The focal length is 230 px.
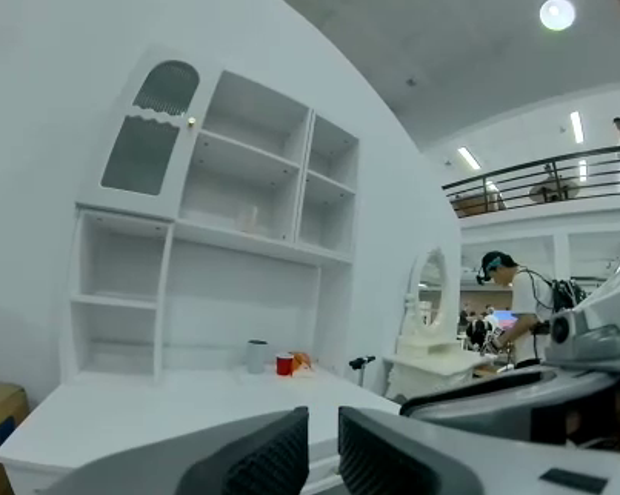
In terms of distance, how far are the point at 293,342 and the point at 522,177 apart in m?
5.23

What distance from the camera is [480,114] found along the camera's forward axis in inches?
158.34

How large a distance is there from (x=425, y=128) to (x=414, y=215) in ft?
14.81

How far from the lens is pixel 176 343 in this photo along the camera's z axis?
0.78 m

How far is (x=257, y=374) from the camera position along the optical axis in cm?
79.6

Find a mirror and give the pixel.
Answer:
(430, 314)

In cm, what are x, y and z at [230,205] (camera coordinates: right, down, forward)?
(-34.1, -18.7, 98.6)

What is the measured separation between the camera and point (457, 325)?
6.433 feet

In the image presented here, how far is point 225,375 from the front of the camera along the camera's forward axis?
2.448ft

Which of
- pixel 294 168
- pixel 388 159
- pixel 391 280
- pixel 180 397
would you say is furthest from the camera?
pixel 388 159

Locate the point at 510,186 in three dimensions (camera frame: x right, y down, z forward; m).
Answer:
(3.930, -1.388, 3.802)

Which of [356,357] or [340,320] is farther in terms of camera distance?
[356,357]

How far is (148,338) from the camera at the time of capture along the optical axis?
72.1 cm

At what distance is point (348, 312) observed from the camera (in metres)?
0.94

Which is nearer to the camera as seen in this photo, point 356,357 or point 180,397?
point 180,397

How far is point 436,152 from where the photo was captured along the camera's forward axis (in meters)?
5.17

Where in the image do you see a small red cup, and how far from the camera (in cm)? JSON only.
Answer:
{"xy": [283, 363], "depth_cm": 80.7}

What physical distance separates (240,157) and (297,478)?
945 mm

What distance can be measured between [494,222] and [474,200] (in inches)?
27.76
